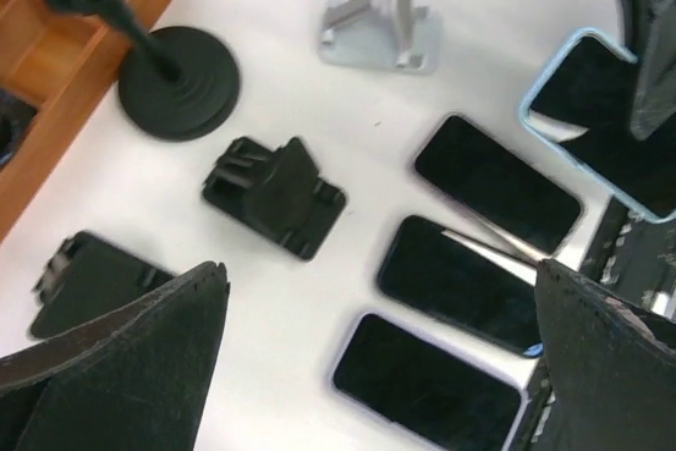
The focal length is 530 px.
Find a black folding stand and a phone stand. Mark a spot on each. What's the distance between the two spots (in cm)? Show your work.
Black folding stand: at (177, 73), depth ≈ 46.7 cm
Phone stand: at (268, 190), depth ≈ 37.0 cm
Difference across the image ≈ 14.7 cm
Depth difference = 46.7 − 37.0 = 9.7 cm
Straight-line distance = √(difference across the image² + depth difference²) = √(14.7² + 9.7²) = 17.6 cm
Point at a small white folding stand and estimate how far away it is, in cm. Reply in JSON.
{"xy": [379, 32], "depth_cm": 46.6}
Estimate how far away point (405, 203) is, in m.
0.47
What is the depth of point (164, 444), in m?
0.11
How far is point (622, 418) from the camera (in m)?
0.09
